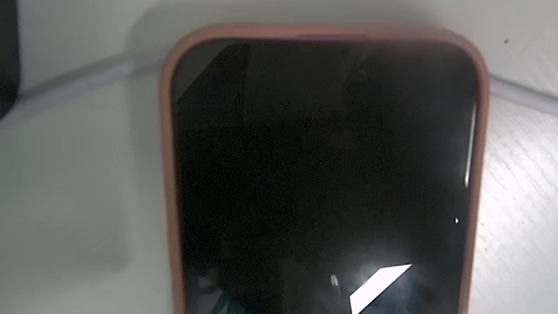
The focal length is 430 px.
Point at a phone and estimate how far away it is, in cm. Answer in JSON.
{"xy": [325, 127], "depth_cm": 9.7}
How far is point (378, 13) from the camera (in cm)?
10.6
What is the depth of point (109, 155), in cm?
10.6
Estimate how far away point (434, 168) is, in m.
0.101
